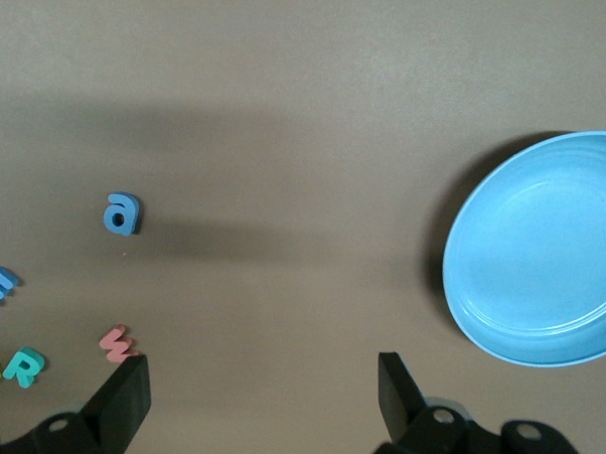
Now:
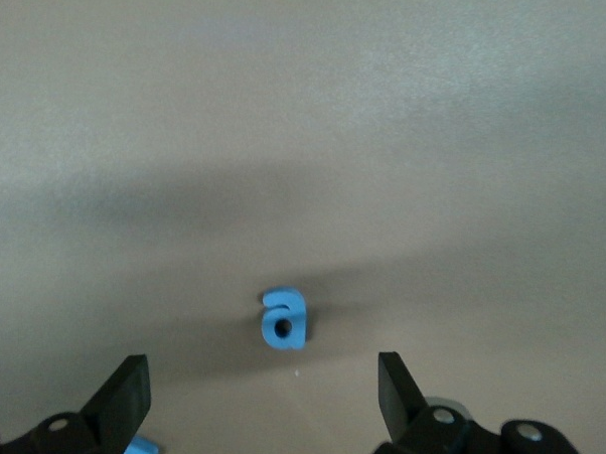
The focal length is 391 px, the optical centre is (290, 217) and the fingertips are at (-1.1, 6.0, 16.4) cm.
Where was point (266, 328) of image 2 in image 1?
[106, 216]
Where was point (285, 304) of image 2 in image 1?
[122, 203]
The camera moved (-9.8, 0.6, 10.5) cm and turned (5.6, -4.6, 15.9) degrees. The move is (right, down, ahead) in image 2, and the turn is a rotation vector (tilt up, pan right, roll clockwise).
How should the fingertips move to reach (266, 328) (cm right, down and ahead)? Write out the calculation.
In image 1: (106, 216)
Lens distortion: small
Without the rotation = (106, 216) rotated by (-5.6, 4.6, -15.9) degrees = (153, 298)
Shift in x = 153 - 266 = -113 px
Pixels from centre = 153 - 290 = -137 px
Depth = (focal length * move right - pixels from centre * move ahead) / shift = (391 * (-9.8) - (-137) * 10.5) / (-113) = (-3831.8 - (-1438.5)) / (-113) = -2393.3 / (-113) = 21.2 cm
Right of the camera = (x - centre x) * depth / focal length = (266 - 290) * 21.2 / 391 = -1.3 cm
Down from the camera = (y - centre y) * depth / focal length = (328 - 217) * 21.2 / 391 = 6.0 cm
Offset = (right, down, depth) - fingertips = (-1.3, 6.0, 21.2) - (-1.1, 6.0, 16.4) = (-0.2, 0.0, 4.8) cm
Between the fingers? no
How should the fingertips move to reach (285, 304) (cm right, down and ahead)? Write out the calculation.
In image 1: (122, 203)
Lens distortion: small
Without the rotation = (122, 203) rotated by (-5.6, 4.6, -15.9) degrees = (164, 282)
Shift in x = 164 - 285 = -121 px
Pixels from centre = 164 - 290 = -126 px
Depth = (focal length * move right - pixels from centre * move ahead) / shift = (391 * (-9.8) - (-126) * 10.5) / (-121) = (-3831.8 - (-1323)) / (-121) = -2508.8 / (-121) = 20.7 cm
Right of the camera = (x - centre x) * depth / focal length = (285 - 290) * 20.7 / 391 = -0.3 cm
Down from the camera = (y - centre y) * depth / focal length = (304 - 217) * 20.7 / 391 = 4.6 cm
Offset = (right, down, depth) - fingertips = (-0.3, 4.6, 20.7) - (-1.1, 6.0, 16.4) = (0.8, -1.4, 4.3) cm
Between the fingers? no
